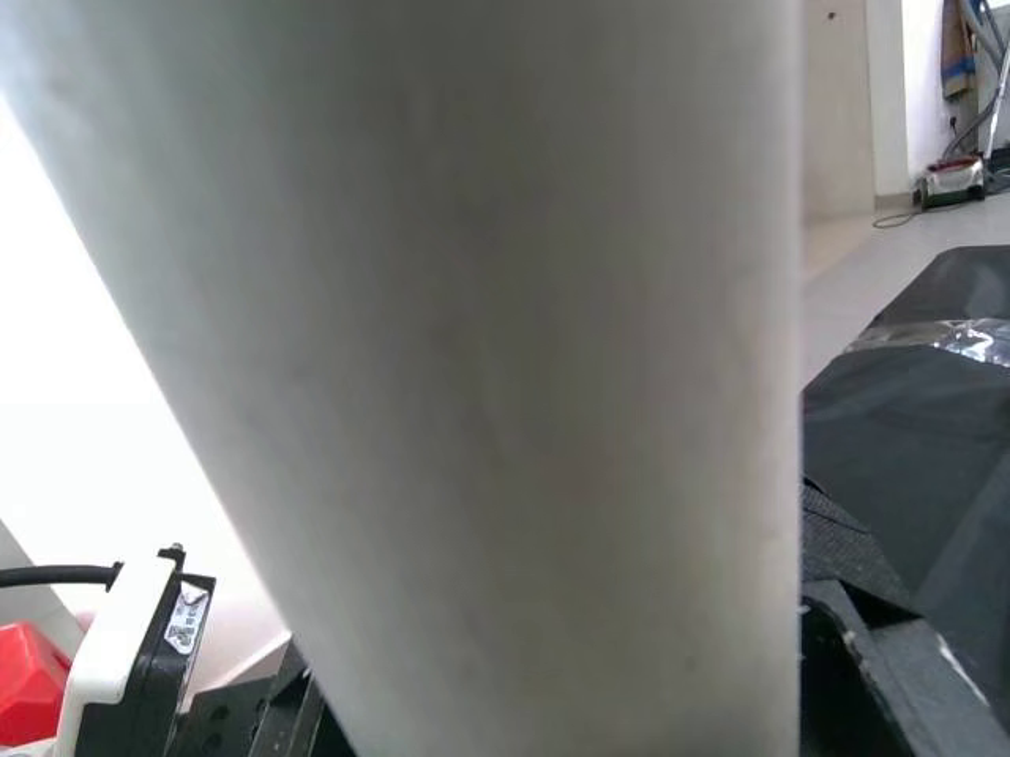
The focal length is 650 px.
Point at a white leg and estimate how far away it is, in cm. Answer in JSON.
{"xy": [521, 379], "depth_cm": 4.5}
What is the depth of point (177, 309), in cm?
4.7
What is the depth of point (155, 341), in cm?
5.0
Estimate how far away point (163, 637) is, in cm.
15.6
